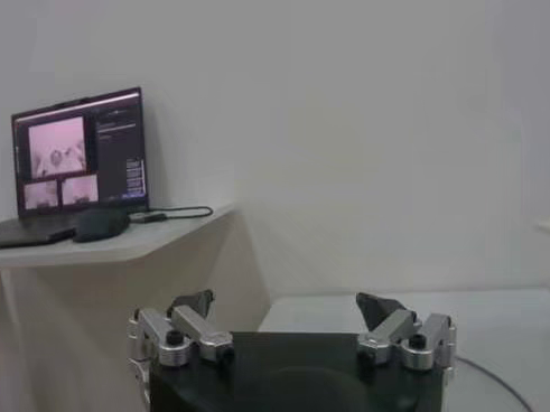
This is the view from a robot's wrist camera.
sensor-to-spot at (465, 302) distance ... 24.3 inches
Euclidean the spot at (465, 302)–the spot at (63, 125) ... 34.3 inches
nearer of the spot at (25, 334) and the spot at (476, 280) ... the spot at (476, 280)
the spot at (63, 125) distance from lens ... 31.3 inches
